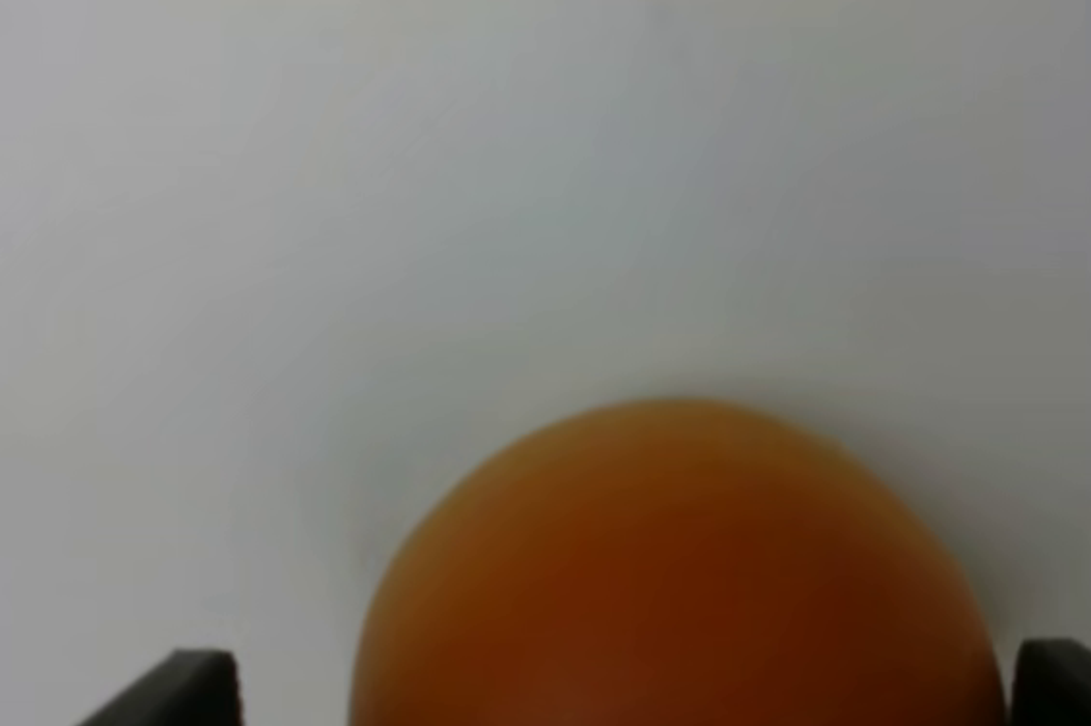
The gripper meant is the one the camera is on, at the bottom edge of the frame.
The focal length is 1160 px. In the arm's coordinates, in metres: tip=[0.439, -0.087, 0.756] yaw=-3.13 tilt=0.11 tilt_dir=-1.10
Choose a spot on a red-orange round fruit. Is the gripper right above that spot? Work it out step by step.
Red-orange round fruit: pixel (676, 638)
Where the gripper would land: (632, 710)
Gap right in the picture ~ 0.003 m
Gap up in the picture ~ 0.016 m
Picture right, in the arm's axes = (cos(yaw), sin(yaw)) = (cos(-3.13), sin(-3.13)) = (-1.000, -0.012)
Picture up, in the arm's axes = (-sin(yaw), cos(yaw)) = (0.012, -1.000)
Move = gap right * picture right + gap up * picture up = 0.003 * (-1.000, -0.012) + 0.016 * (0.012, -1.000) = (-0.003, -0.016) m
Target = tip + move = (0.439, -0.087) + (-0.003, -0.016) = (0.436, -0.103) m
Length of the move = sqrt((-0.003)**2 + (-0.016)**2) = 0.016 m
Lined up (within 0.02 m)? 0.016 < 0.02, so yes
